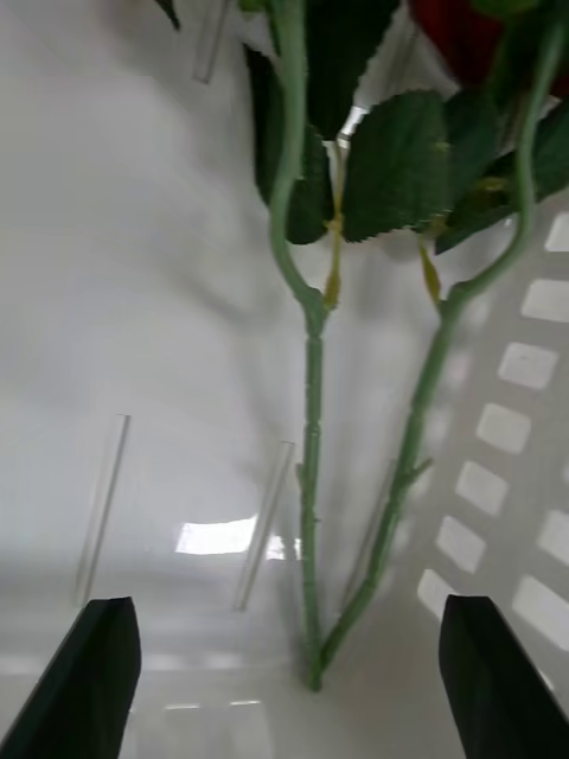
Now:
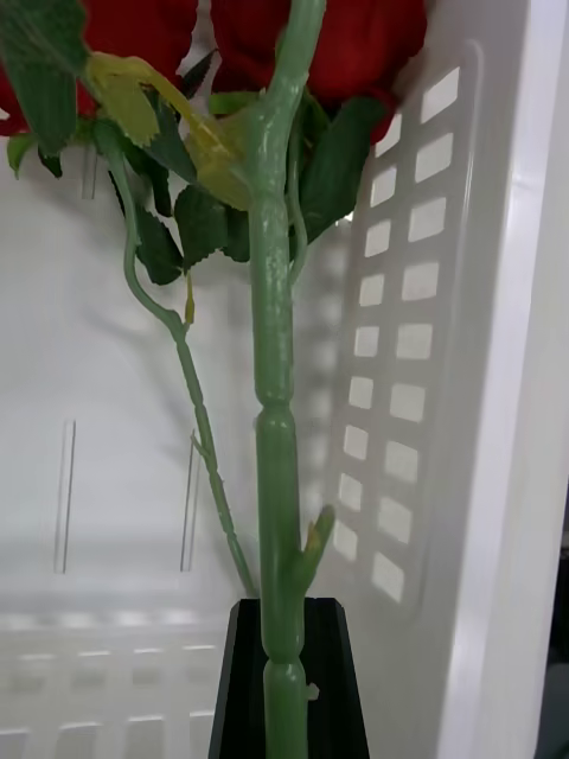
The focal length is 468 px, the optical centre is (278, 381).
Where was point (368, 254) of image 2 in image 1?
[550, 247]
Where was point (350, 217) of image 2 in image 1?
hidden
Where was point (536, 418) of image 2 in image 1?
out of view
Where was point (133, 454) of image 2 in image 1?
[200, 467]
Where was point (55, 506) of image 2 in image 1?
[85, 525]
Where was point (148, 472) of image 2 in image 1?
[215, 491]
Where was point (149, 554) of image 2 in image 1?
[198, 589]
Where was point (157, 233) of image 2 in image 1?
[317, 166]
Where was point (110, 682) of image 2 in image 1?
[140, 756]
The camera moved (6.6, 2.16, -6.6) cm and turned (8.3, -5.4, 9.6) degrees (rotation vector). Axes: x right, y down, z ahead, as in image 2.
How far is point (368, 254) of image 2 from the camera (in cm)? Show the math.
In image 1: (550, 247)
Lens distortion: small
Without the rotation = (550, 247) rotated by (-8.3, 5.4, -9.6) degrees = (579, 265)
Shift in x = 579 - 368 = 211 px
Pixels from centre = 579 - 278 = 301 px
Depth = (focal length × move right - pixels from centre × move ahead) / shift = (468 × 6.6 - 301 × (-6.6)) / 211 = (3088.8 - (-1986.6)) / 211 = 5075.4 / 211 = 24.1 cm
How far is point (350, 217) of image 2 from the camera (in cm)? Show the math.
In image 1: hidden, so can't triangulate
Depth by eye ≈ 24.8 cm
